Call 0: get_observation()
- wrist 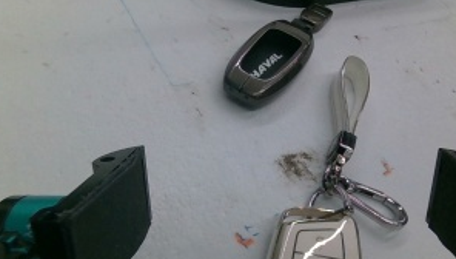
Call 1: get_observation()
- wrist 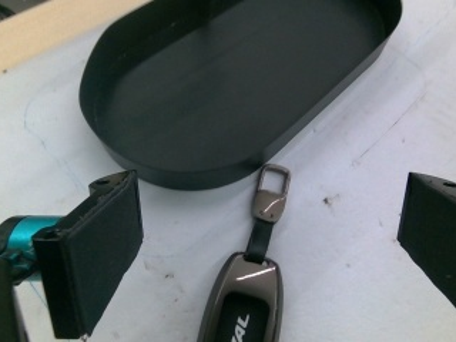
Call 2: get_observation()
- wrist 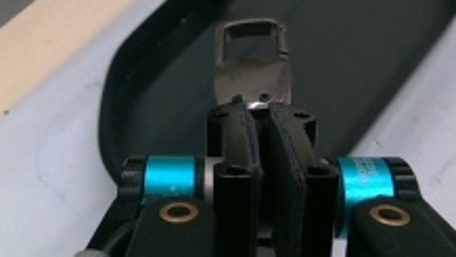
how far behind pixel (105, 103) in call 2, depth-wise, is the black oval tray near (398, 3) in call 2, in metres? 0.049
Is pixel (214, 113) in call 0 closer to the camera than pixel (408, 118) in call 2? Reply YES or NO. YES
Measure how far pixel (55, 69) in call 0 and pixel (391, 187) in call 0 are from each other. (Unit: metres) 0.202
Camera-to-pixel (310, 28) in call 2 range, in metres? 0.317
